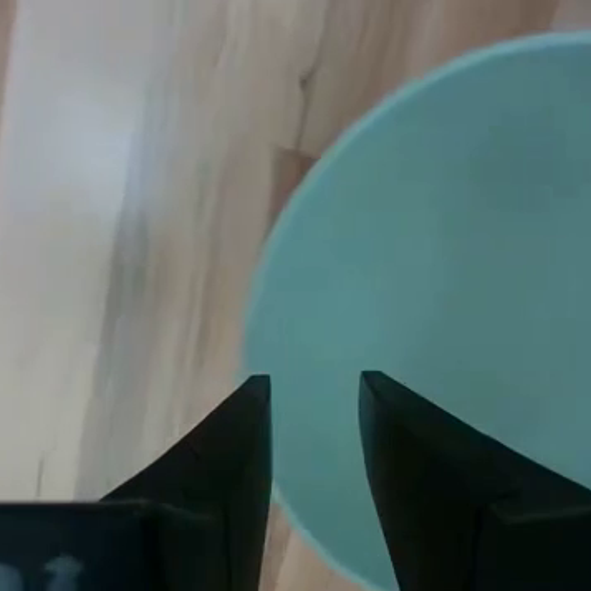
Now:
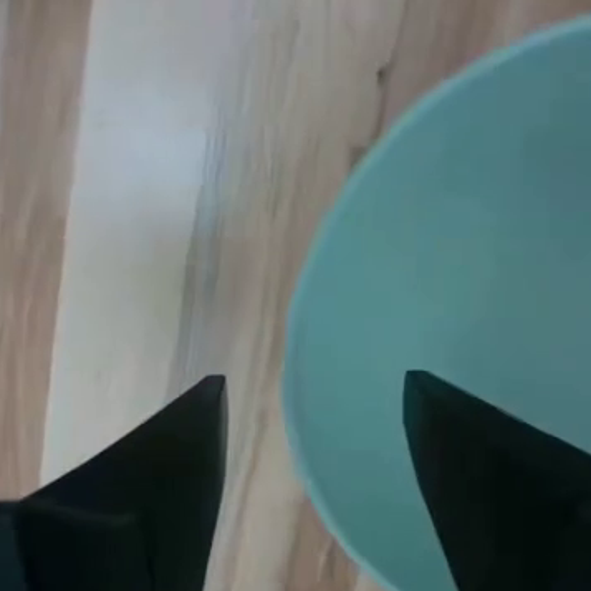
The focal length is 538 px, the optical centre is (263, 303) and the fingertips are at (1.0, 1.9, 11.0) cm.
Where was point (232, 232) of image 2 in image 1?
[156, 231]
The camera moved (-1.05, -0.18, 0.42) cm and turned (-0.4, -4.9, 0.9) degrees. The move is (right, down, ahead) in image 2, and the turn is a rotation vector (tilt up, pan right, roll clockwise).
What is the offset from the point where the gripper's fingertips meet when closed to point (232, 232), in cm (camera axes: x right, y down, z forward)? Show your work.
Match in image 1: (156, 231)
Lens distortion: small
Without the rotation = (156, 231) rotated by (0.4, 4.9, -0.9) degrees = (202, 229)
Disparity in x = 202 - 232 = -30 px
Pixels from centre = 202 - 263 = -61 px
Depth = (focal length * move right - pixels from centre * move ahead) / disparity = (538 * (-1.05) - (-61) * 0.42) / (-30) = (-564.9 - (-25.62)) / (-30) = -539.28 / (-30) = 18.0 cm
Right of the camera = (x - centre x) * depth / focal length = (232 - 263) * 18.0 / 538 = -1.0 cm
Down from the camera = (y - centre y) * depth / focal length = (232 - 303) * 18.0 / 538 = -2.4 cm
Offset = (right, down, depth) - fingertips = (-1.0, -2.4, 18.0) - (1.0, 1.9, 11.0) = (-2.0, -4.3, 7.0) cm
Between the fingers? no
